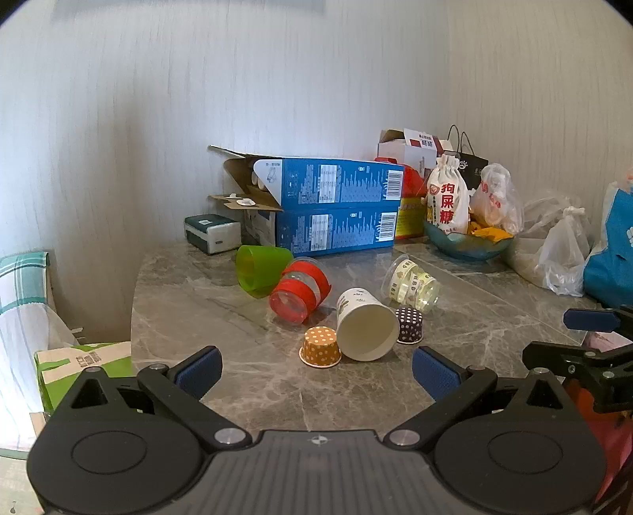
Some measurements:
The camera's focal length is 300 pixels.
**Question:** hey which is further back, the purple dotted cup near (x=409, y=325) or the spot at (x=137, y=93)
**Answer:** spot at (x=137, y=93)

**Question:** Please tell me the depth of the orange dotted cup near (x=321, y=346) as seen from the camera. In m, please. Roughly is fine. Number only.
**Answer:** 0.31

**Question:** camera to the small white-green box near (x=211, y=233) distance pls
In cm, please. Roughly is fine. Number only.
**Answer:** 60

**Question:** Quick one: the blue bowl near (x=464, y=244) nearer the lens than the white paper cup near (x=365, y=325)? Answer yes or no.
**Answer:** no

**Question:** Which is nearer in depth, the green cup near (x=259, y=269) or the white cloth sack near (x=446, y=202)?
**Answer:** green cup

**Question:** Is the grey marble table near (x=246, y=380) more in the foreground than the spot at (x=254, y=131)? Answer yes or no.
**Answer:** yes

